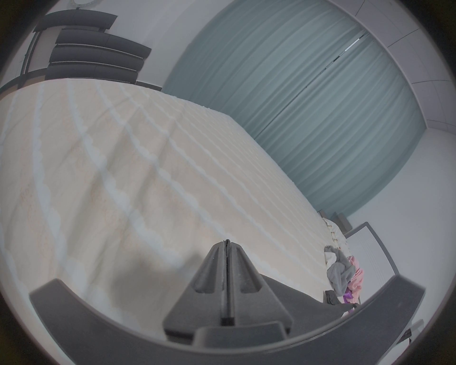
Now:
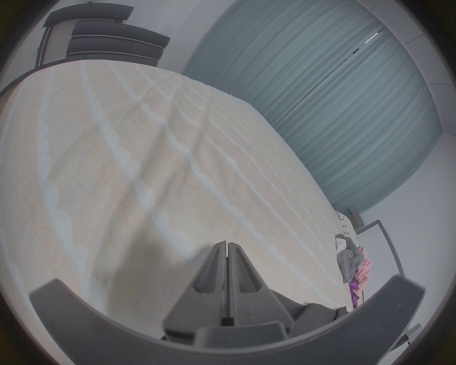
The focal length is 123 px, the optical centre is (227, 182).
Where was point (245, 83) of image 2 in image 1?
[226, 94]
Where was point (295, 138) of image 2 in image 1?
[278, 148]
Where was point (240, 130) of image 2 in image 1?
[213, 151]
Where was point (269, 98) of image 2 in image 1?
[250, 108]
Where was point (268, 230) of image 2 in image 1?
hidden
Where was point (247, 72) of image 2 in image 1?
[228, 83]
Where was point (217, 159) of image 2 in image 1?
[172, 204]
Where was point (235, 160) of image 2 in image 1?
[198, 198]
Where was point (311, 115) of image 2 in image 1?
[293, 124]
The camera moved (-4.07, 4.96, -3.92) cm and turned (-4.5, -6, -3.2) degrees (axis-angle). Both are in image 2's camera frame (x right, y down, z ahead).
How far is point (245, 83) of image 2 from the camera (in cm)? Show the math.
Same point in image 1: (226, 94)
Lens distortion: too large to triangulate
Estimated depth ≈ 125.6 cm
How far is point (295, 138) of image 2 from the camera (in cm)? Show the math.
Same point in image 1: (278, 148)
Lens distortion: too large to triangulate
Estimated depth ≈ 128.0 cm
